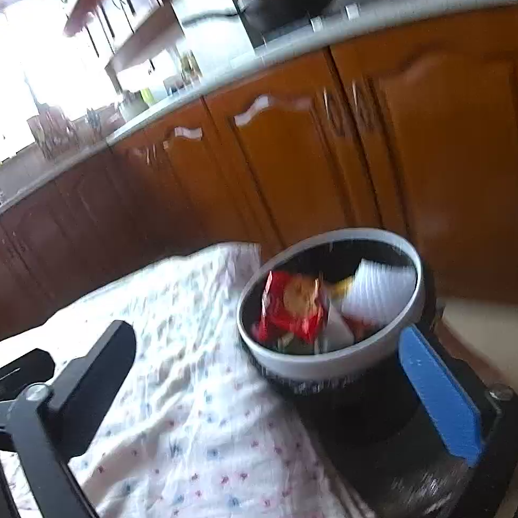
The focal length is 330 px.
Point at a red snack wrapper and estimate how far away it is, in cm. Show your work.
Position in the image: (292, 307)
Edge pixels: (262, 300), (326, 314)
Apparent size = sqrt((326 - 262)**2 + (314 - 300)**2) = 66 px
True size ~ 6.3 cm
Distance from the camera = focal length * true size / apparent size = 330 * 6.3 / 66 = 31.5 cm
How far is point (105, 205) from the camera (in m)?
1.557
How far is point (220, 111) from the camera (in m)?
0.909
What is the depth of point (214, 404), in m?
0.272
